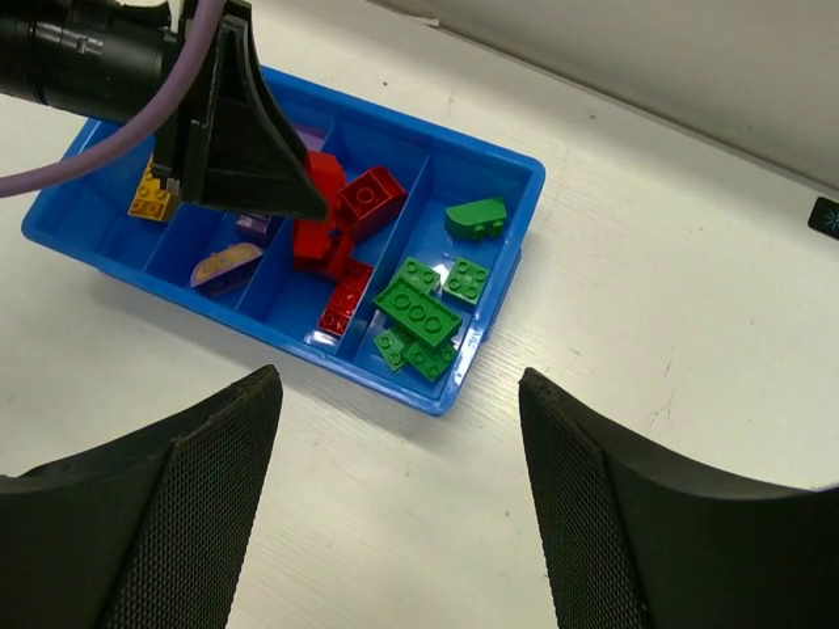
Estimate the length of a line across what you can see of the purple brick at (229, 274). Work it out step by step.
Physical span: about 3.0 cm
Edges: (219, 253), (235, 286)
Span in pixels = sqrt((235 - 219)^2 + (286 - 253)^2) = 37 px
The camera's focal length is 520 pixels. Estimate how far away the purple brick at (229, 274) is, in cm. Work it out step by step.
Depth = focal length * physical span / span in pixels = 520 * 3.0 / 37 = 42.2 cm
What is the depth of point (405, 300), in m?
0.402
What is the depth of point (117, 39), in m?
0.234
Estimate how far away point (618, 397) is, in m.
0.412
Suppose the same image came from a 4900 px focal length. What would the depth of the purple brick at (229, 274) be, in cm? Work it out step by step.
Depth = focal length * physical span / span in pixels = 4900 * 3.0 / 37 = 397.3 cm
